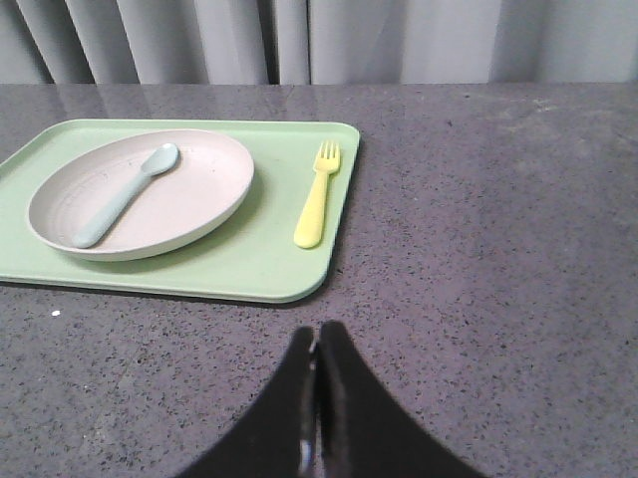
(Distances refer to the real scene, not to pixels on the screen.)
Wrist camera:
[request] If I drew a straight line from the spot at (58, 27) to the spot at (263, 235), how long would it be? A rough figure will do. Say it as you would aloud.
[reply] Twenty-one inches
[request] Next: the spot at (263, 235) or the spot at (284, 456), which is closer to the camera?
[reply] The spot at (284, 456)
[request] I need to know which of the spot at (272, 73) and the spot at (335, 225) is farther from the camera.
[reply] The spot at (272, 73)
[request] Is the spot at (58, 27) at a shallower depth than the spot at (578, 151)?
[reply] No
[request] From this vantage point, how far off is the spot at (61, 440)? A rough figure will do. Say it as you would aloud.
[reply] Eleven inches
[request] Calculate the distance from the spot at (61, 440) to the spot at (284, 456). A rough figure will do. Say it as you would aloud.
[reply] Eleven inches
